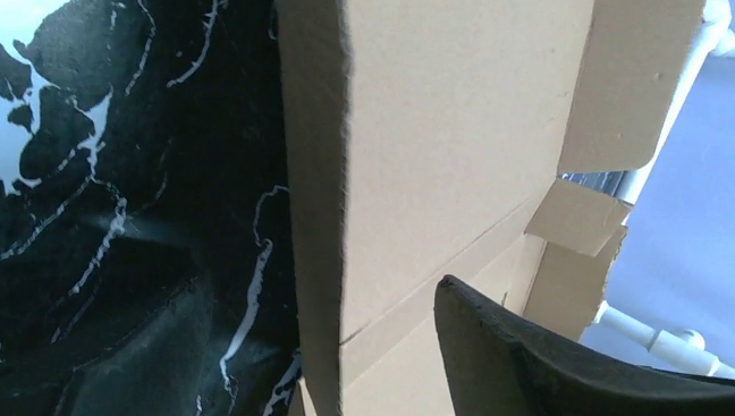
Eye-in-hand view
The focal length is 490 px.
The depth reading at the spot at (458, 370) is 125 millimeters.
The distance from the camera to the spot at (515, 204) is 344 millimeters.
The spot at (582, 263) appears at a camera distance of 458 millimeters.
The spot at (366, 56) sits 166 millimeters from the camera.
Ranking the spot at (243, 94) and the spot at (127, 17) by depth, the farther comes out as the spot at (243, 94).
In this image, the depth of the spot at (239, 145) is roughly 143 millimeters.
